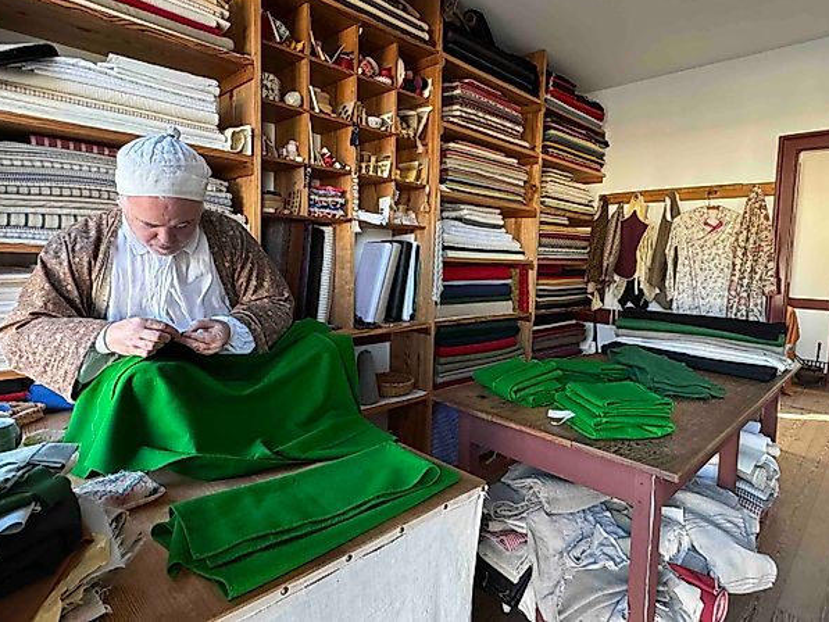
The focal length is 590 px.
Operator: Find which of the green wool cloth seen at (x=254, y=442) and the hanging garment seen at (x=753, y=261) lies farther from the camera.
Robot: The hanging garment
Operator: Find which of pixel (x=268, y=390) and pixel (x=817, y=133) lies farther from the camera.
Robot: Pixel (x=817, y=133)
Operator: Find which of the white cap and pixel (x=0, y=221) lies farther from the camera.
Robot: Pixel (x=0, y=221)
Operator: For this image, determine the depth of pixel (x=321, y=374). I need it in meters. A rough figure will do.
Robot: 1.5 m
